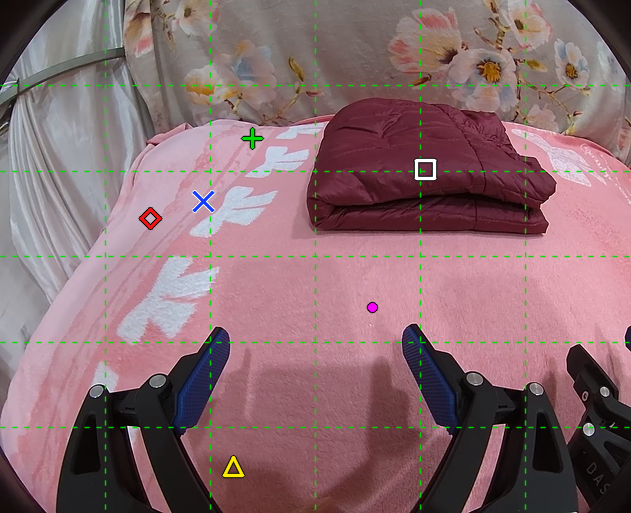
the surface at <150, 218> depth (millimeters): 342
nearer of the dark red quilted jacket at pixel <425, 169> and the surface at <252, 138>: dark red quilted jacket at pixel <425, 169>
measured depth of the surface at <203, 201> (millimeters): 336
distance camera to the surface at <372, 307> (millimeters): 157
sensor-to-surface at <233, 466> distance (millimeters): 93
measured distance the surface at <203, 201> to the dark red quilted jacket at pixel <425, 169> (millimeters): 308
